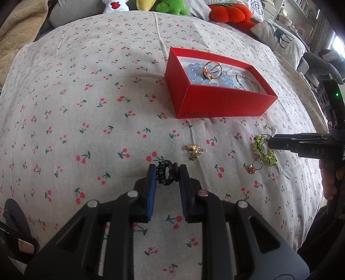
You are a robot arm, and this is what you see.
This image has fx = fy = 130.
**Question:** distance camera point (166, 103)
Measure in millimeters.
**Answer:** 174

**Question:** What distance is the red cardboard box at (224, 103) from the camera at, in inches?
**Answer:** 6.2

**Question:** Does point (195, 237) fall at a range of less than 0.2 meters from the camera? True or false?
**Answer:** true

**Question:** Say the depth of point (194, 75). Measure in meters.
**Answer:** 0.159

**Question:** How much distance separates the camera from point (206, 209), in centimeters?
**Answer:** 6.5

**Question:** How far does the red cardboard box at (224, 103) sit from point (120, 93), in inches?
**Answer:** 5.5

